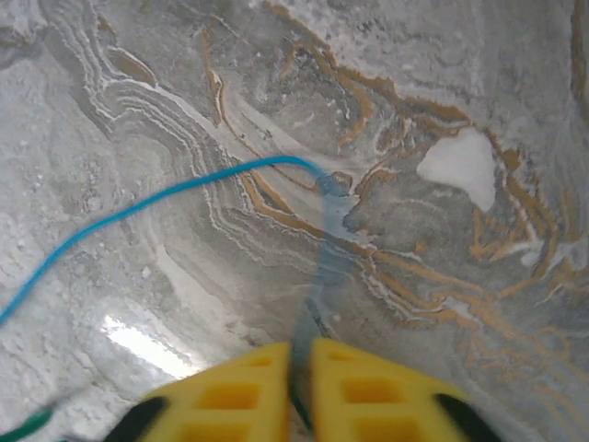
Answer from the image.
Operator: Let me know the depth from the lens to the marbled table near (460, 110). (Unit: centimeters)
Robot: 9
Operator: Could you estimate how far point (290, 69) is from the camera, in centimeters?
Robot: 10
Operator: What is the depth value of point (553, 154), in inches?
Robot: 4
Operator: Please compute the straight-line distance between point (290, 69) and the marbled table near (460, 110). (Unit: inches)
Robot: 2
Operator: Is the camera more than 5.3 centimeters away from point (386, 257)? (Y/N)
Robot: Y
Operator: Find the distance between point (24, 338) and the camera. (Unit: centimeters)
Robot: 10
